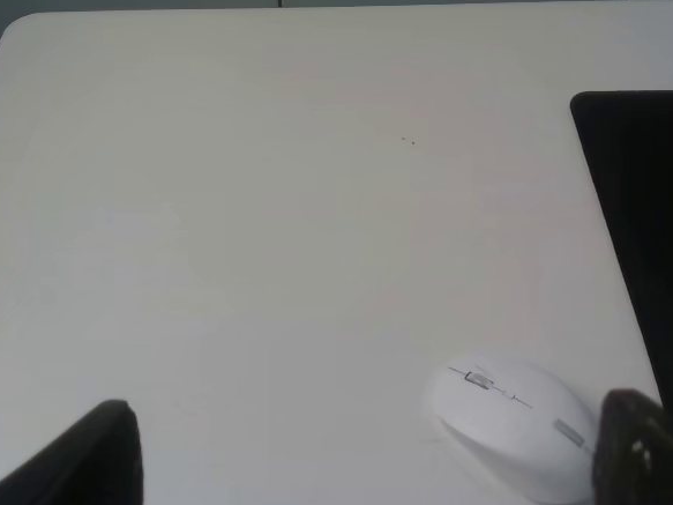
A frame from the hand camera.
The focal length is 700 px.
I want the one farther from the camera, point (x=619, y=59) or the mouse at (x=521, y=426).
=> point (x=619, y=59)
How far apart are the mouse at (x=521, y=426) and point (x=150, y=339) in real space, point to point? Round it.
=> 22 cm
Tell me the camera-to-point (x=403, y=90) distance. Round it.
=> 58 cm
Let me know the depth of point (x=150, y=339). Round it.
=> 43 cm
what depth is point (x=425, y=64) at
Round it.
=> 60 cm
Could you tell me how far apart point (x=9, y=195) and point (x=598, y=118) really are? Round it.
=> 44 cm
